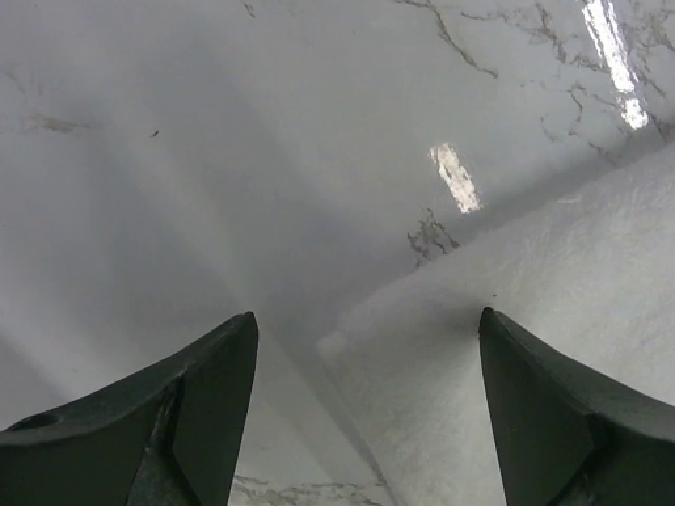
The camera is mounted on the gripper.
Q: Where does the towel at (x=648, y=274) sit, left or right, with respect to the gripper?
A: Right, that's it.
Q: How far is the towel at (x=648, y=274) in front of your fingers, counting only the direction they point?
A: Roughly 3.0 centimeters.
